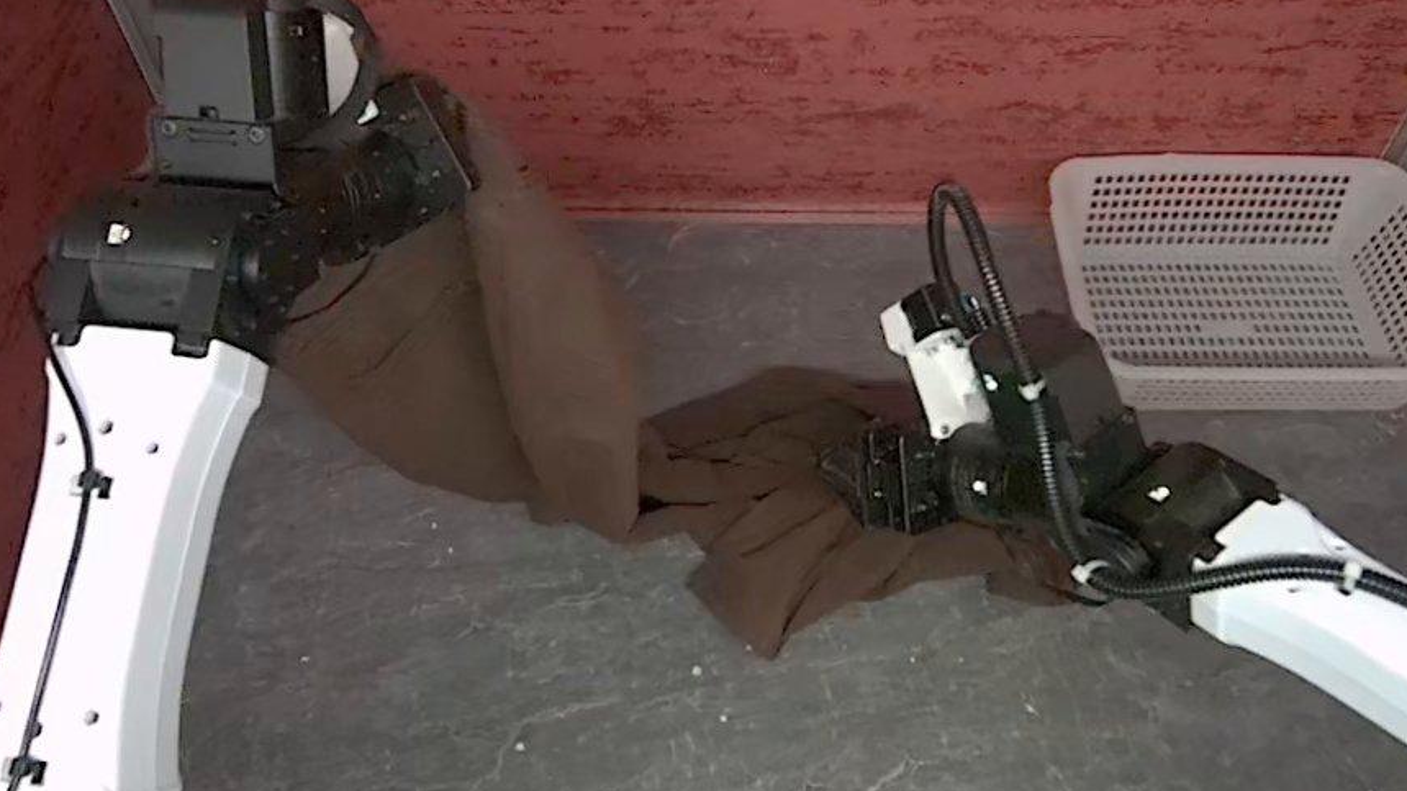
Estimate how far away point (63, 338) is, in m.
0.44
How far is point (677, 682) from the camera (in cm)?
92.0
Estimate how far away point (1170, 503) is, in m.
0.58
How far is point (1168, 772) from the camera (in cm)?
88.0
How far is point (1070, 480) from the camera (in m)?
0.61
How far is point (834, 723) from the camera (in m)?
0.90
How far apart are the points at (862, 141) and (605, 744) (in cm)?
62.5
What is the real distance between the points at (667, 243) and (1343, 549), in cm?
78.1
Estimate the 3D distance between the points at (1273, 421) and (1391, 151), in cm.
33.5
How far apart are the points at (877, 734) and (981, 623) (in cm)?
12.9
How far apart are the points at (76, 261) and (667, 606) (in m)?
0.60
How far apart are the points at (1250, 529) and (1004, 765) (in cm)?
39.8
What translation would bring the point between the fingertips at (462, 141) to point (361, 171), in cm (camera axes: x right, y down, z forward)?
-1.3, 3.7, -14.3
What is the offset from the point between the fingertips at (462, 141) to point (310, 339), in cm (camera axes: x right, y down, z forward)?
-12.8, 11.9, 9.9
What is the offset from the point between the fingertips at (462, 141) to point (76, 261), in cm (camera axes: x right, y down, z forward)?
-8.1, 8.7, -26.1
